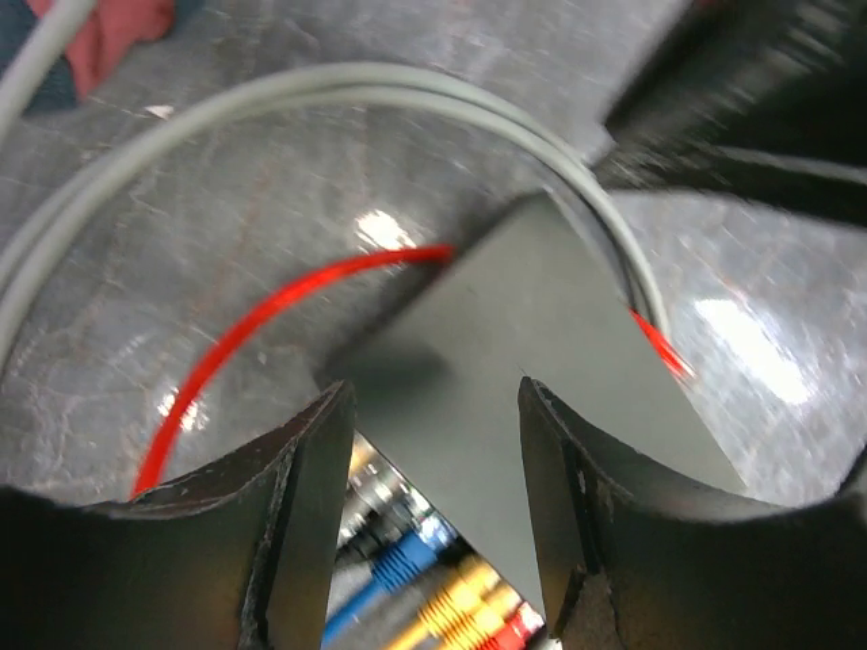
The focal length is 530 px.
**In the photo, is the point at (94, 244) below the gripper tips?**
no

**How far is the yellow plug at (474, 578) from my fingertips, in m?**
about 0.094 m

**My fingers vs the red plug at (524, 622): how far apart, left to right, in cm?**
right by 3.5 cm

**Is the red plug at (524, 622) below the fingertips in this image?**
yes

